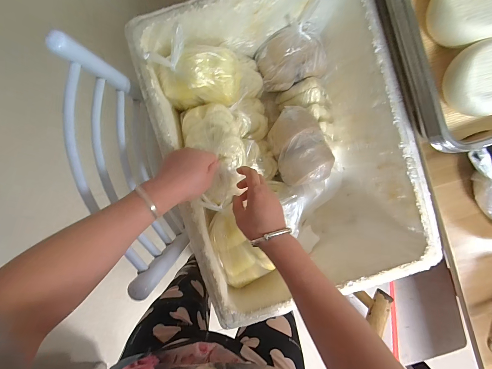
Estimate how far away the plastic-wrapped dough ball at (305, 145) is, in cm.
56.8
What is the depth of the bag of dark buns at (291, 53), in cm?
59.7
